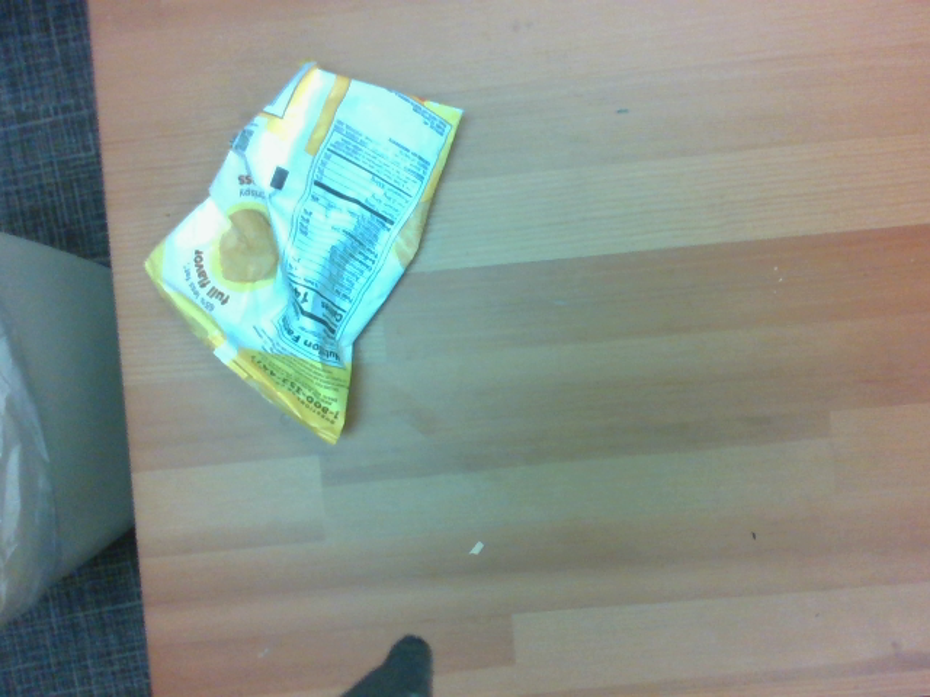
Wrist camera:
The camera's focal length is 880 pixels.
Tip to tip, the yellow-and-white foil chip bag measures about 0.140 m.
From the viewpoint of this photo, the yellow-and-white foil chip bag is 0.388 m away.
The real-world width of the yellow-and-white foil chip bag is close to 0.092 m.
